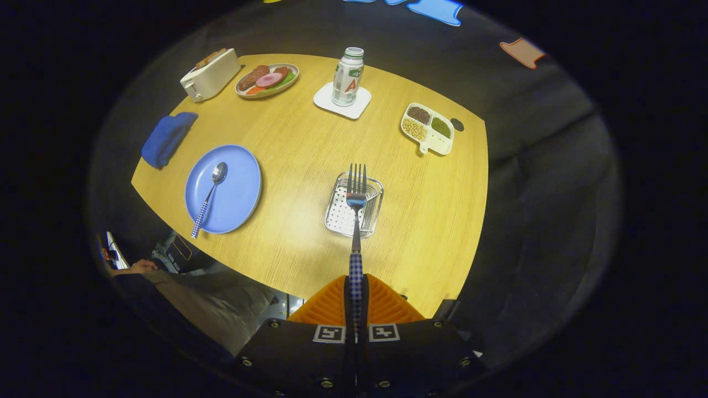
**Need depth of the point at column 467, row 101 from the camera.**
17.9 in.

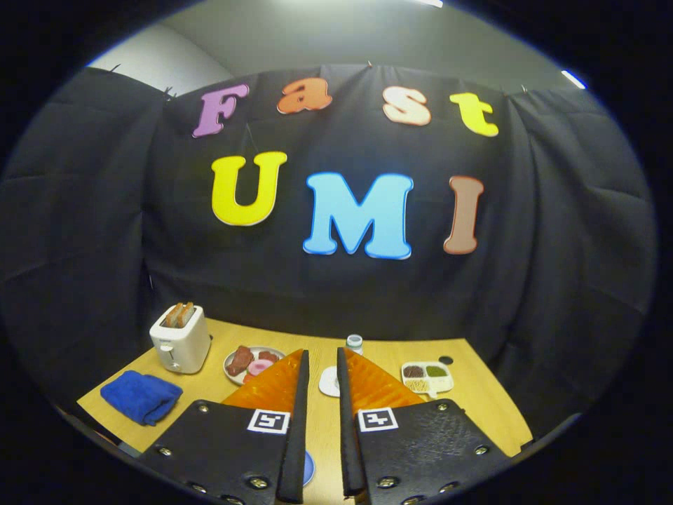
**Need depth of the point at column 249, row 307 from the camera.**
31.7 in.

